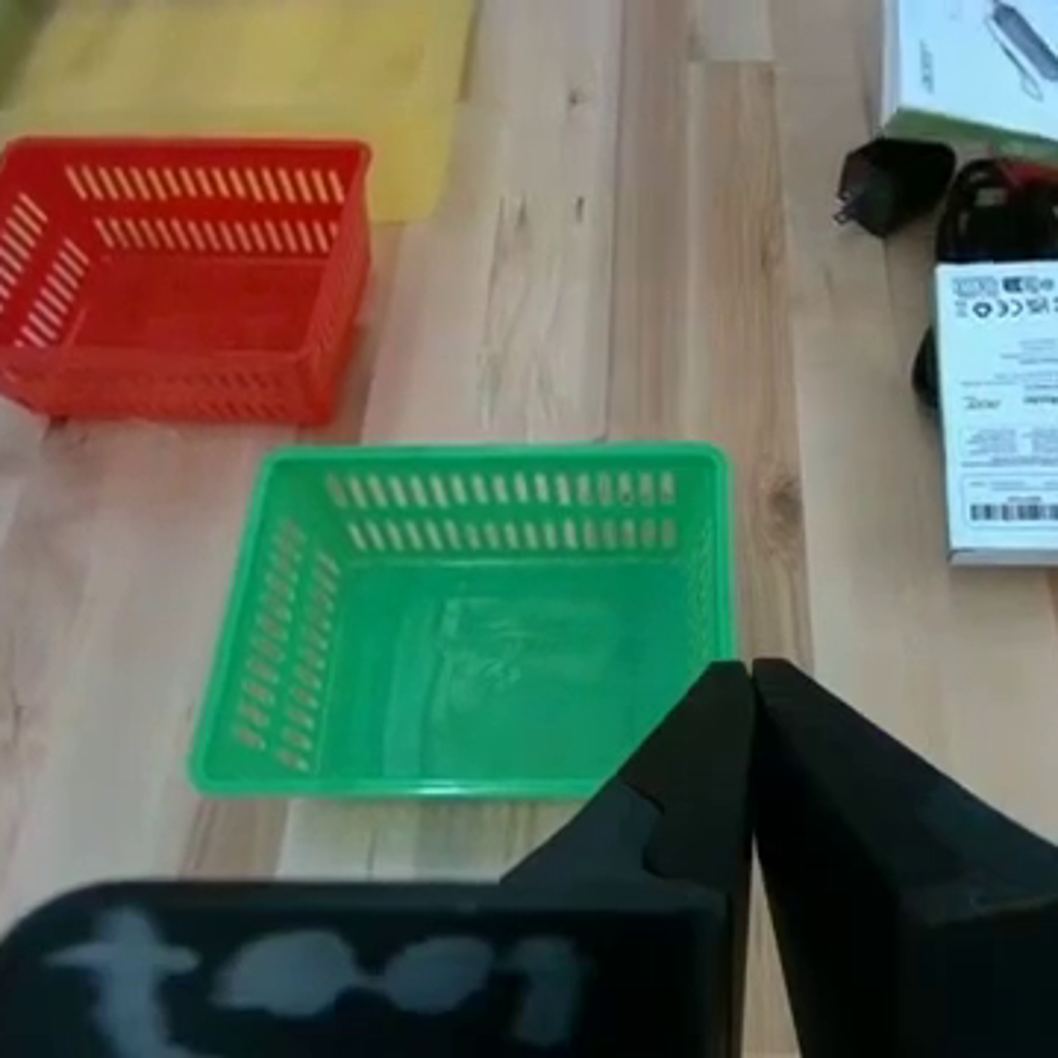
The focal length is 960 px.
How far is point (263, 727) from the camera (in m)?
0.29
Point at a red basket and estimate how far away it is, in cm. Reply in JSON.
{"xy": [145, 292], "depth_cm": 41.5}
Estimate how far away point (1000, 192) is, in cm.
40.8
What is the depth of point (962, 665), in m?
0.33
